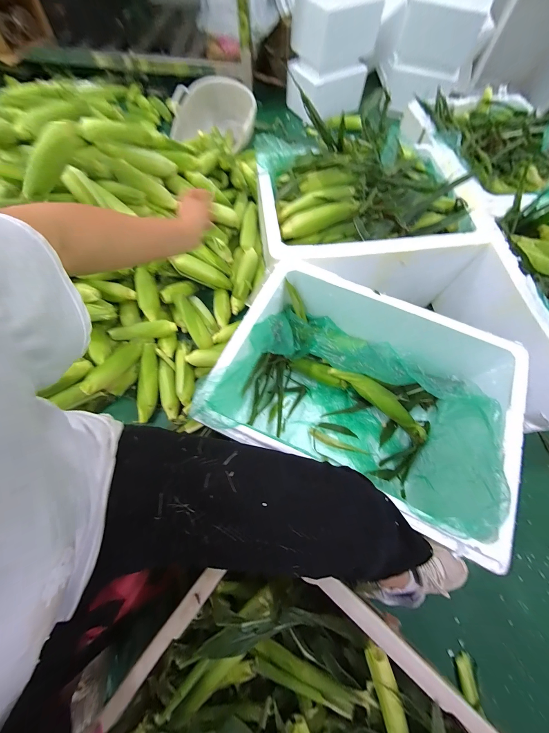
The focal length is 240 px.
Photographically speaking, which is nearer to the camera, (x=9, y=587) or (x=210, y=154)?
(x=9, y=587)

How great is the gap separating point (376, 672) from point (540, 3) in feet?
8.262

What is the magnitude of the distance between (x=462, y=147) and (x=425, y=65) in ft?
3.670

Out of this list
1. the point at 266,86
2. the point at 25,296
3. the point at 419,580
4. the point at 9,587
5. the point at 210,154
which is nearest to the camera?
the point at 9,587

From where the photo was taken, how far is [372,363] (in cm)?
70.0

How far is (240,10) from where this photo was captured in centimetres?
143.6

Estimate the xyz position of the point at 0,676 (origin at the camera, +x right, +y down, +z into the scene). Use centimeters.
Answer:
(-16.4, 18.5, 14.7)

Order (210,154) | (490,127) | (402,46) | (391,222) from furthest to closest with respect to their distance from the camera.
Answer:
1. (402,46)
2. (210,154)
3. (490,127)
4. (391,222)

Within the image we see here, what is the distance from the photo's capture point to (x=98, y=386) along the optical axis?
0.693m

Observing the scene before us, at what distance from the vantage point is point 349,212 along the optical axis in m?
0.689

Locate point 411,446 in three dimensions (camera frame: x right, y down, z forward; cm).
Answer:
(38.8, 22.8, 69.7)

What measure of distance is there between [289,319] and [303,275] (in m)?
0.137

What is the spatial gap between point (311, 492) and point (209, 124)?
6.083 feet

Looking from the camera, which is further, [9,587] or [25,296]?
[25,296]

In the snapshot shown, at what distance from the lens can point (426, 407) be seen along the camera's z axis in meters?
0.756

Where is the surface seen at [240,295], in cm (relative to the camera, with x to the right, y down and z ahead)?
(-12.0, -25.3, 87.1)

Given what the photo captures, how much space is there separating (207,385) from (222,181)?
3.334ft

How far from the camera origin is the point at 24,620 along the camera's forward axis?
15.5cm

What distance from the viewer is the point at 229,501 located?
0.304m

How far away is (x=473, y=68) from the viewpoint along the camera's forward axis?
142.5 cm

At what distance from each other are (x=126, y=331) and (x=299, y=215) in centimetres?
63.4

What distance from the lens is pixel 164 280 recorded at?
87.5cm

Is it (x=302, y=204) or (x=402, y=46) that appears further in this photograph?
(x=402, y=46)
